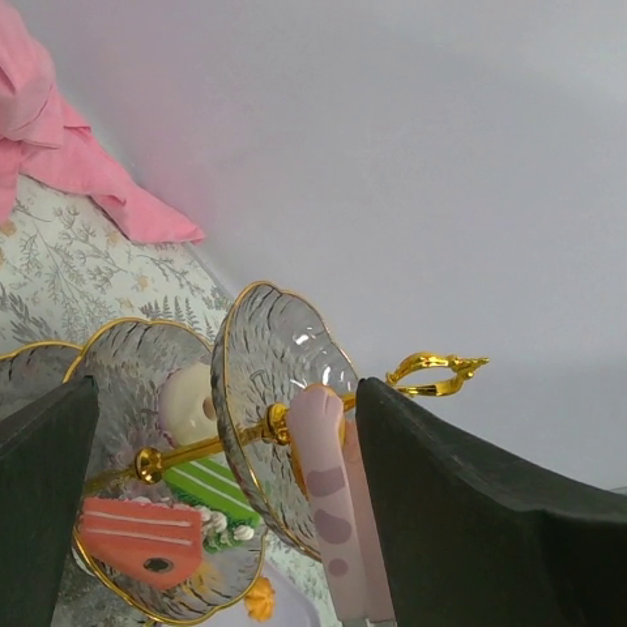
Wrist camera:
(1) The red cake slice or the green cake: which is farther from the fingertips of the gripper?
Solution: The green cake
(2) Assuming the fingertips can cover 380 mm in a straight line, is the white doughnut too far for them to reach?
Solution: No
